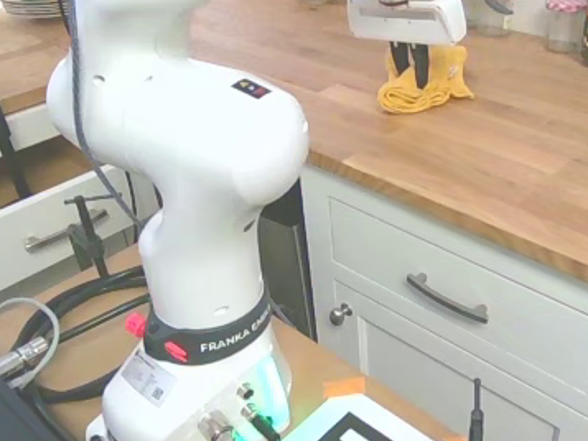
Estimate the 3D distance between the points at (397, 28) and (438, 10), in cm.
9.2
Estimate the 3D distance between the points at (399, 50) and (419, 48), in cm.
3.9
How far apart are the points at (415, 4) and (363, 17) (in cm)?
11.7
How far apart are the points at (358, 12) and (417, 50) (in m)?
0.114
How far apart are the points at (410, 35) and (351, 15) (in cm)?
11.2
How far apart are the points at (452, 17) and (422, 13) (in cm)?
4.9
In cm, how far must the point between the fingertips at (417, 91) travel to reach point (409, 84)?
2.2
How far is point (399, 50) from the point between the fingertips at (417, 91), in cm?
8.0
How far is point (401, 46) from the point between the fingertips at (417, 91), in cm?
8.6
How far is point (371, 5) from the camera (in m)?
0.992
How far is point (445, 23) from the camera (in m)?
0.927
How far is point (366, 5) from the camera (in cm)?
99.8
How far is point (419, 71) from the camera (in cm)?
102.7
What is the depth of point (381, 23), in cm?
100.2
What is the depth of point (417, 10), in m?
0.951
